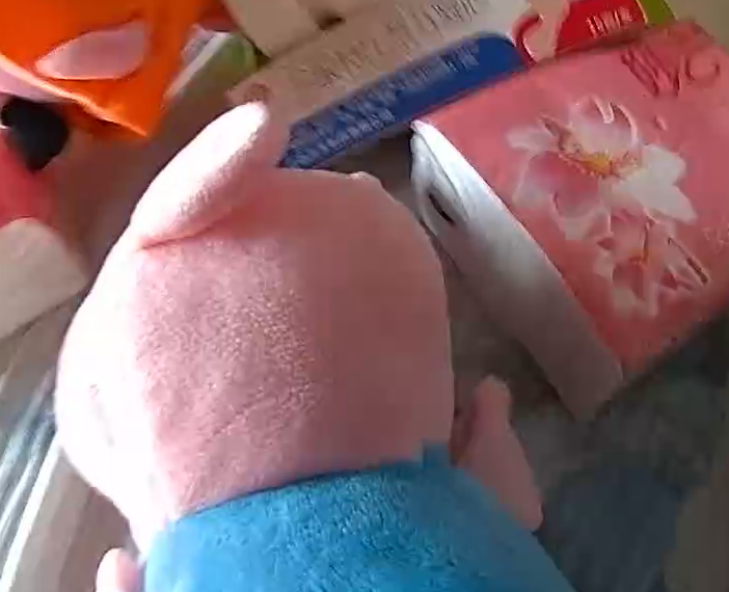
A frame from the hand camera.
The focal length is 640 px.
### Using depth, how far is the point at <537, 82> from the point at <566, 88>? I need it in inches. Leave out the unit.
0.3

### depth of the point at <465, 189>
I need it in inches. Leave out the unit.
6.2

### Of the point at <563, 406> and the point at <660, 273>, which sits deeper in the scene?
point at <563, 406>

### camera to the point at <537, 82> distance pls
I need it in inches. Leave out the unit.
6.4

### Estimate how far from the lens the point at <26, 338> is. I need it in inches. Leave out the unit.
7.7

